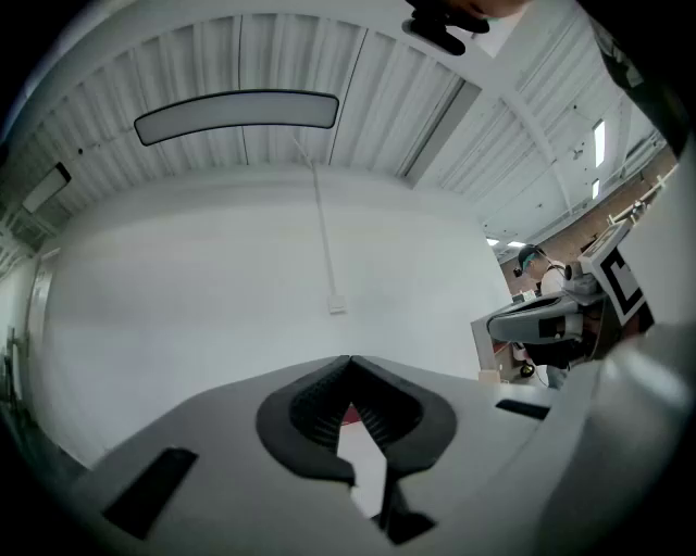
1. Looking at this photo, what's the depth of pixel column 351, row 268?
948mm.
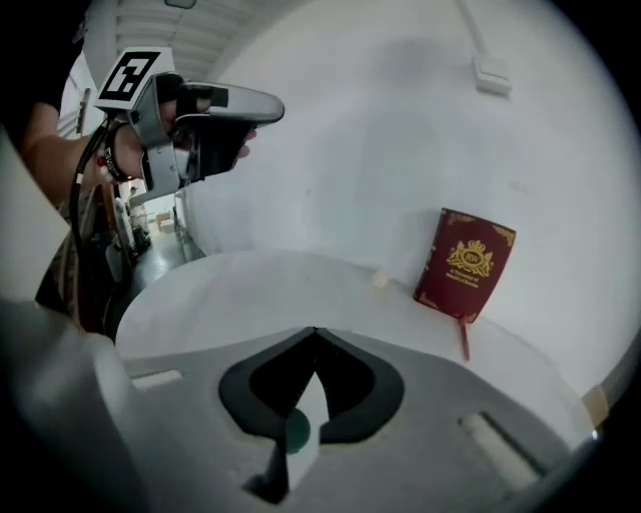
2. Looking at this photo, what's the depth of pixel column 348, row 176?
408mm.
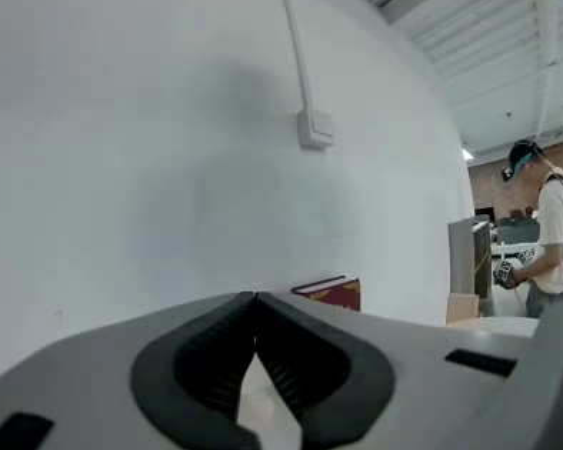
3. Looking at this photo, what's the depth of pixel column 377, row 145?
677mm.
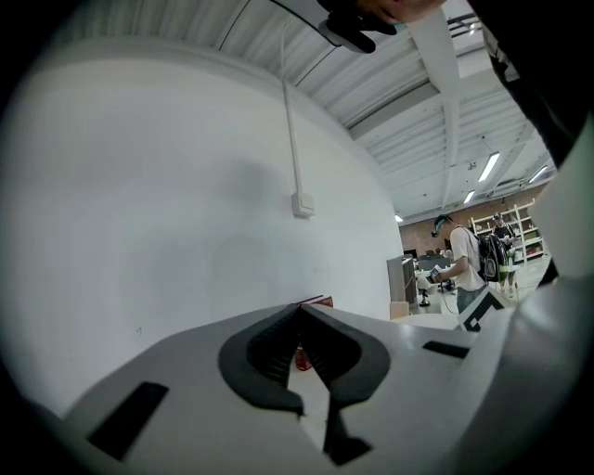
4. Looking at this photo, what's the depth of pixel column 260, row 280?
385mm.
